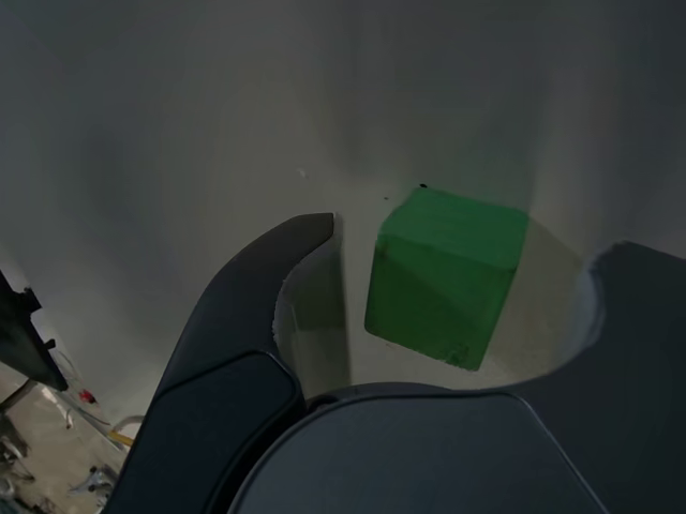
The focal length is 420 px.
Measured from the camera, point (532,207) is 0.138 m away.
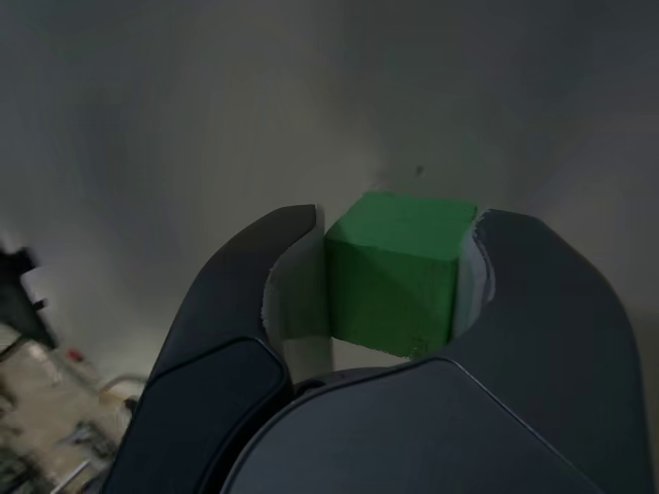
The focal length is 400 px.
Measured from the camera, point (645,233) is 0.128 m away.
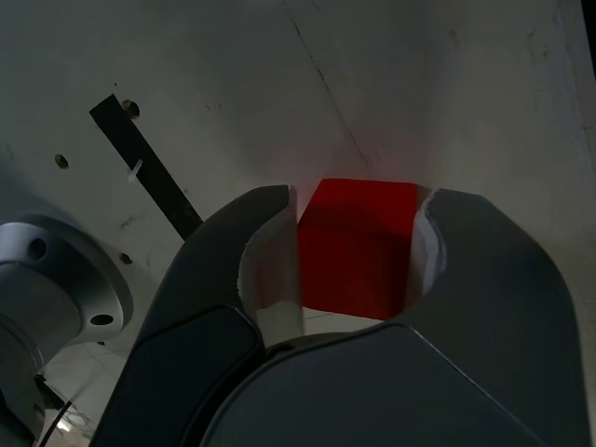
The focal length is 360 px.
Measured from the camera, the red cube located at (359,244) is 0.116 m away.
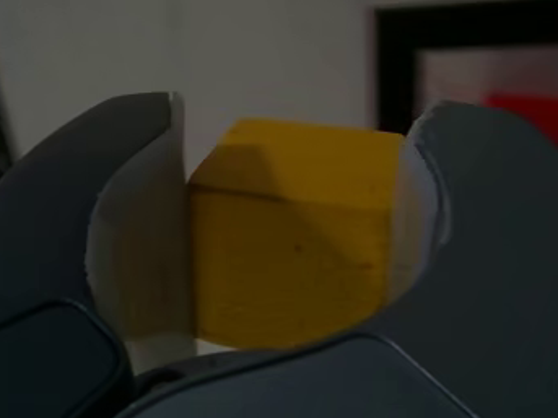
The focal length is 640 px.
Measured from the camera, the yellow cube located at (298,230) is 0.113 m away.
